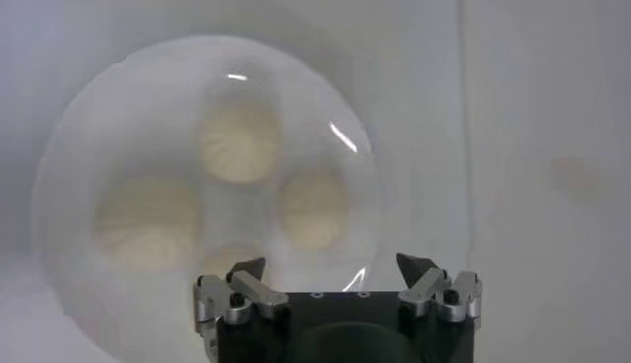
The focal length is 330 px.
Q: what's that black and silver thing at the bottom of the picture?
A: it's a robot gripper, with its two fingers pointing up into view.
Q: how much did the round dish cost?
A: i can't tell what the dish cost from a photo.
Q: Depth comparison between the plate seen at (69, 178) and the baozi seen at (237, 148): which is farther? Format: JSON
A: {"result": "baozi"}
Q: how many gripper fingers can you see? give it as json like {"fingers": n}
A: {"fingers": 2}
